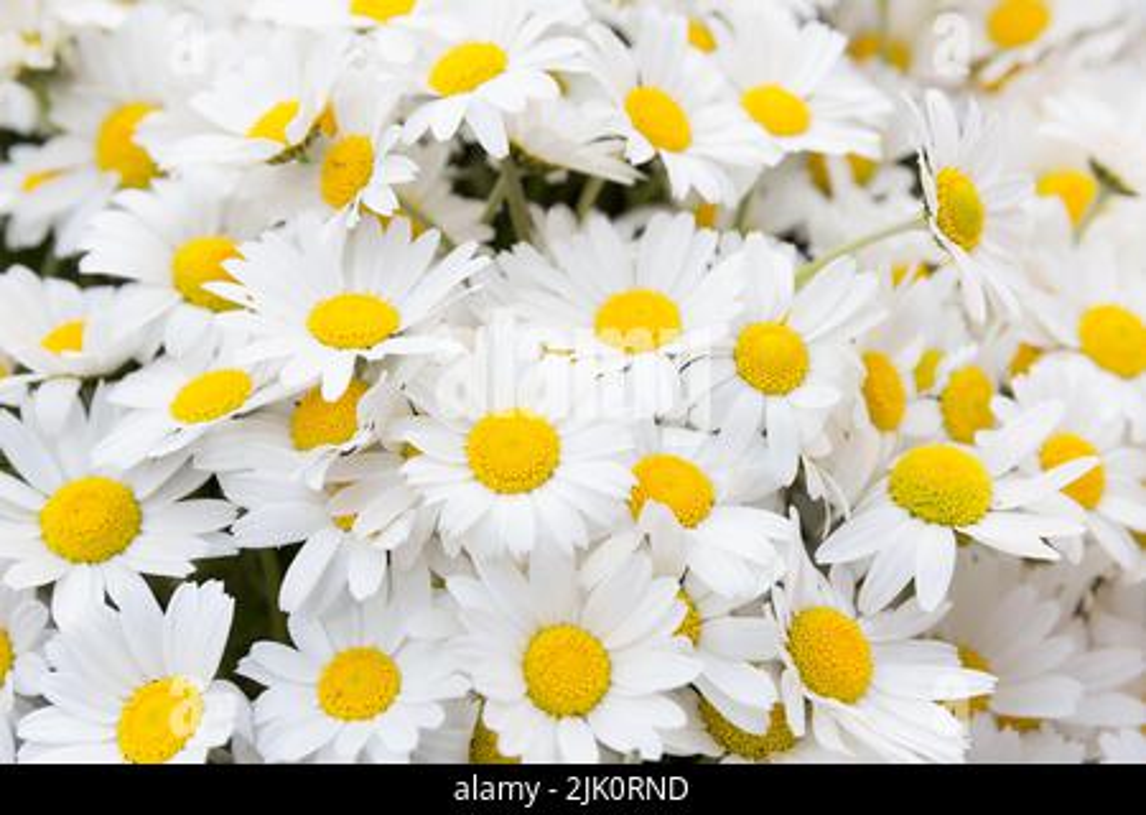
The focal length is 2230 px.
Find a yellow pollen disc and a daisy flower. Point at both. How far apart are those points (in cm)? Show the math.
Yellow pollen disc: pixel (90, 520), depth ≈ 33.8 cm
Daisy flower: pixel (956, 510), depth ≈ 34.3 cm
Gap across the image ≈ 13.2 cm
Depth gap = 34.3 - 33.8 = 0.5 cm
Straight-line distance = sqrt(gap across the image^2 + depth gap^2) = sqrt(13.2^2 + 0.5^2) = 13.2 cm
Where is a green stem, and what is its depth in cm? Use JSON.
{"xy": [859, 245], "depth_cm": 35.6}
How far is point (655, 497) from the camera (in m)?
0.327
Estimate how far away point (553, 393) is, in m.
0.327
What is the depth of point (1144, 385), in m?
0.387
